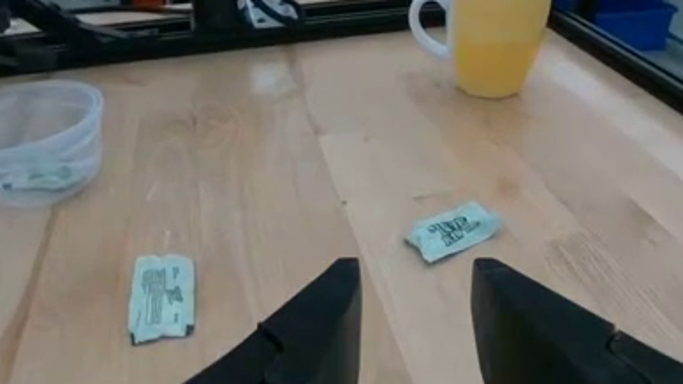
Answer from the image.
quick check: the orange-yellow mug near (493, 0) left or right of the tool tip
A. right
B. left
A
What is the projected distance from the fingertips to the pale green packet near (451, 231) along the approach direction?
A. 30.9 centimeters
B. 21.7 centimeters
B
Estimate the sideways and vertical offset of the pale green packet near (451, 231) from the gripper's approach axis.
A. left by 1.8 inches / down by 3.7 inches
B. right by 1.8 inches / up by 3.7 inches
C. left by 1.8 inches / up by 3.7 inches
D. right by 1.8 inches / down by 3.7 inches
D
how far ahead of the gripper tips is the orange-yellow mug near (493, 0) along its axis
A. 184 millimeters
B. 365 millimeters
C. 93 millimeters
B
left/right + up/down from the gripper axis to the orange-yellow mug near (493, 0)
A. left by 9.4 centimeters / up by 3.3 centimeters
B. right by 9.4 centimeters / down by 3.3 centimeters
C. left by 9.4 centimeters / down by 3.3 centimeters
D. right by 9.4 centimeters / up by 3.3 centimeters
D
